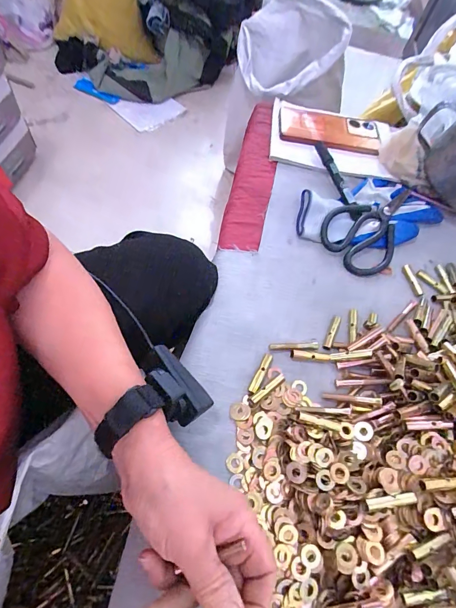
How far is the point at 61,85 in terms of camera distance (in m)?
1.056

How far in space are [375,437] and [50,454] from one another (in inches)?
12.20

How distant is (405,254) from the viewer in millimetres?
457

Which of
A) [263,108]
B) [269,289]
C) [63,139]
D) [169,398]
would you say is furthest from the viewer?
[63,139]

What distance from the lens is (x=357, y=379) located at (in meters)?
0.365

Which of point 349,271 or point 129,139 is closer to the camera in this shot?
point 349,271

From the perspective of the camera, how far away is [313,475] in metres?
0.308

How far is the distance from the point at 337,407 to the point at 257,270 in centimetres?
17.7

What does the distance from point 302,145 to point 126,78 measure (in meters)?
0.833

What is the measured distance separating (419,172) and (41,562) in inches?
30.22

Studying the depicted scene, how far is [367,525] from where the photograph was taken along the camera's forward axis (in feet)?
0.948

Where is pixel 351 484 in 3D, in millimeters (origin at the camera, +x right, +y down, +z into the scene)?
(107, 156, 302)

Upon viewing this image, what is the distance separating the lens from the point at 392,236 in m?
0.461

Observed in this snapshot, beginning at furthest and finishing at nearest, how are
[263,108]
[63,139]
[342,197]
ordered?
[63,139] → [263,108] → [342,197]

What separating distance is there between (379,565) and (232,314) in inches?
10.05

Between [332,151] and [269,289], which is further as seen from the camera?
[332,151]

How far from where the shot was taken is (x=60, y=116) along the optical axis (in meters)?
1.028

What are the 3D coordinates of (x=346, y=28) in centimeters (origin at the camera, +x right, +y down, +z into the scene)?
(25.0, -58.0, 73.3)

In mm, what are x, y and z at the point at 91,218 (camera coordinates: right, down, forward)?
(-437, -274, 1116)

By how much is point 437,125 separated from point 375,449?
48.6 centimetres

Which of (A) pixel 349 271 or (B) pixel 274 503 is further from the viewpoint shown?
(A) pixel 349 271

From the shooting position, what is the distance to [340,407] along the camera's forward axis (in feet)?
1.155

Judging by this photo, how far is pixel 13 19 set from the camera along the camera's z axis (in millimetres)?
1010
